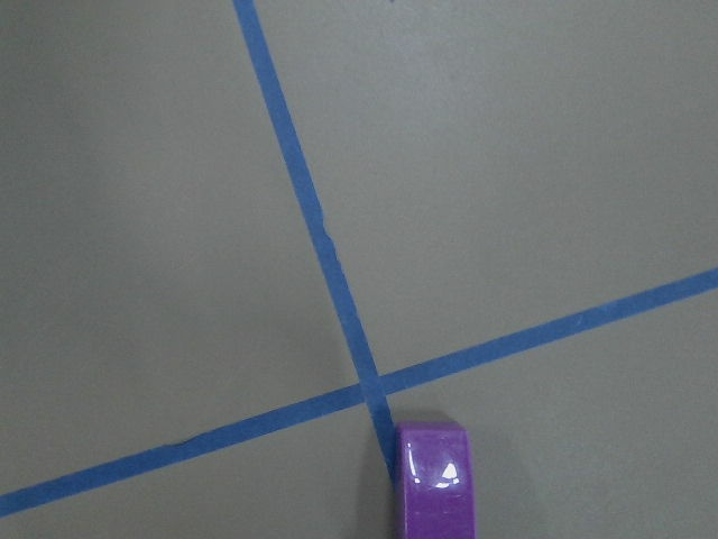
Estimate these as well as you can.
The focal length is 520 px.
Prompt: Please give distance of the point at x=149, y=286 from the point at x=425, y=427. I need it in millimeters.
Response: 150 millimeters

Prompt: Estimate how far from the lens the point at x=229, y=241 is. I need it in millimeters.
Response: 260 millimeters

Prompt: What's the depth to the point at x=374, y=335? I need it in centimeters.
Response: 25.9 centimeters

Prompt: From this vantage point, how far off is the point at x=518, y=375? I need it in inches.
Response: 10.2 inches

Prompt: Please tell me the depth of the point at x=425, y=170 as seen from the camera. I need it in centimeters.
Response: 26.6 centimeters

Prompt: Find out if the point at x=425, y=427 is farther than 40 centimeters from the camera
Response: no

